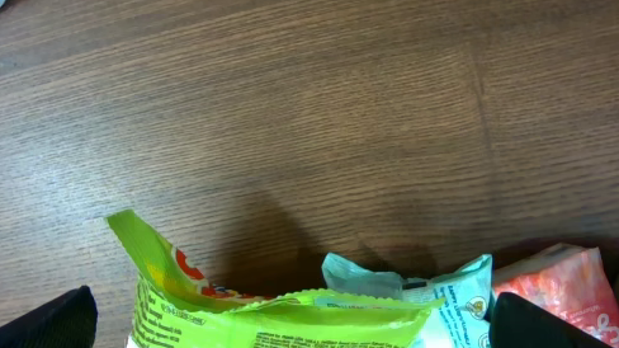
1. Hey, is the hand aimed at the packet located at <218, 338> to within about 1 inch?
No.
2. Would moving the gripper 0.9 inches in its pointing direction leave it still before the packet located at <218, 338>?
Yes.
